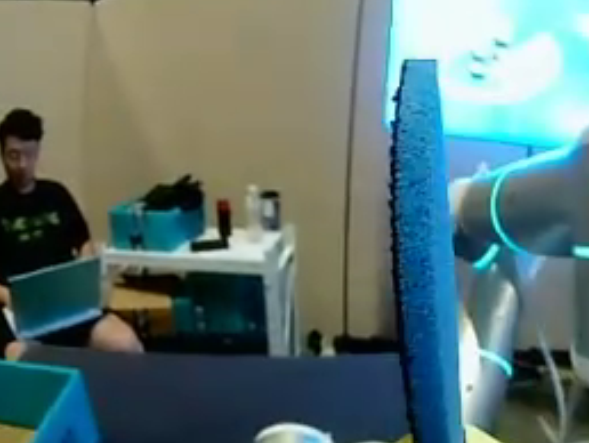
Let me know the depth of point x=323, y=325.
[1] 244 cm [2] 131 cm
[1] 244 cm

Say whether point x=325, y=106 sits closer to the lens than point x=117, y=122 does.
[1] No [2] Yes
[2] Yes

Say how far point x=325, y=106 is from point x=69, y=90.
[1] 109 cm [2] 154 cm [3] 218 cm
[2] 154 cm

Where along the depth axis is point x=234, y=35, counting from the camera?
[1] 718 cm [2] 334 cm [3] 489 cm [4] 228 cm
[4] 228 cm

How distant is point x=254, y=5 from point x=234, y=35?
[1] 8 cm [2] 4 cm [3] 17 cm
[3] 17 cm

